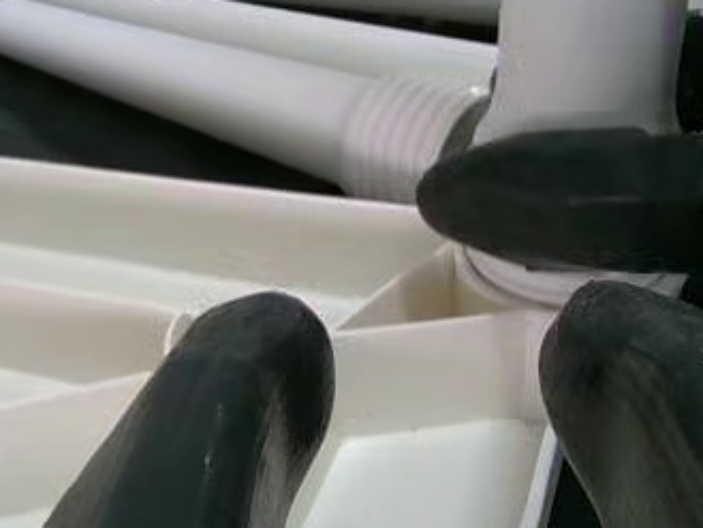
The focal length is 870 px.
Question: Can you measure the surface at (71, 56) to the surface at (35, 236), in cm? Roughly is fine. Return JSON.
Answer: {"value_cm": 14}

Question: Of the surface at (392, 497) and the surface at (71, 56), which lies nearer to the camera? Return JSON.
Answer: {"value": "surface at (392, 497)"}

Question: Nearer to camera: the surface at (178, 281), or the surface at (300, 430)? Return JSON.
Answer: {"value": "surface at (300, 430)"}

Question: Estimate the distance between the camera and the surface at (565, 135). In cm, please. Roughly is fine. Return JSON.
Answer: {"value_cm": 16}

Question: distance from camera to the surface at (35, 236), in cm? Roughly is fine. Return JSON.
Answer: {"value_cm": 26}

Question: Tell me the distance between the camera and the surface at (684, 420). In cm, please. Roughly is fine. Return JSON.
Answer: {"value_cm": 7}

